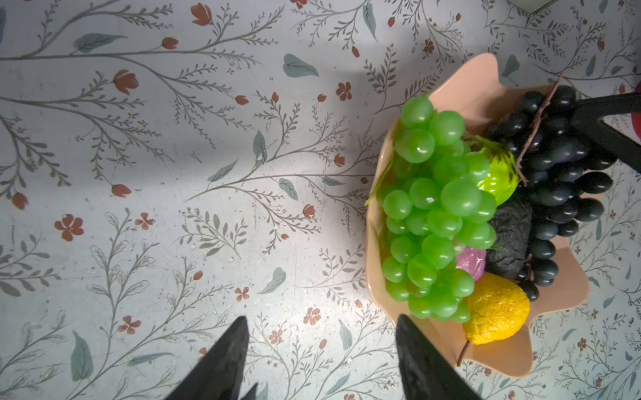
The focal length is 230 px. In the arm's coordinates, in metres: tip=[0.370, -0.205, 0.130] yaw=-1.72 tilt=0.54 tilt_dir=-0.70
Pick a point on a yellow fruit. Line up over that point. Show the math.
Yellow fruit: pixel (497, 302)
Spot straight below the gripper: (283, 257)
Gap right in the picture ~ 0.164 m
Gap up in the picture ~ -0.031 m
Picture right, in the arm's axes = (cos(yaw), sin(yaw)) = (cos(-1.72), sin(-1.72)) = (-0.149, -0.989)
Picture up, in the arm's axes = (-sin(yaw), cos(yaw)) = (0.989, -0.149)
Move = gap right * picture right + gap up * picture up = 0.164 * (-0.149, -0.989) + (-0.031) * (0.989, -0.149) = (-0.055, -0.158) m
Target = tip + move = (0.370, -0.205) + (-0.055, -0.158) = (0.315, -0.363) m
Distance to move = sqrt((-0.055)**2 + (-0.158)**2) = 0.167 m
Lined up to begin with (within 0.02 m)? 0.167 >= 0.02, so no
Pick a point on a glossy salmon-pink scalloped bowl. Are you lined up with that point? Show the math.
Glossy salmon-pink scalloped bowl: pixel (472, 93)
Spot straight below the gripper: (283, 257)
Gap right in the picture ~ 0.156 m
Gap up in the picture ~ 0.133 m
Picture right, in the arm's axes = (cos(yaw), sin(yaw)) = (cos(-1.72), sin(-1.72)) = (-0.149, -0.989)
Picture up, in the arm's axes = (-sin(yaw), cos(yaw)) = (0.989, -0.149)
Move = gap right * picture right + gap up * picture up = 0.156 * (-0.149, -0.989) + 0.133 * (0.989, -0.149) = (0.108, -0.174) m
Target = tip + move = (0.370, -0.205) + (0.108, -0.174) = (0.478, -0.379) m
Distance to move = sqrt(0.108**2 + (-0.174)**2) = 0.205 m
Lined up (within 0.02 m)? 0.205 >= 0.02, so no
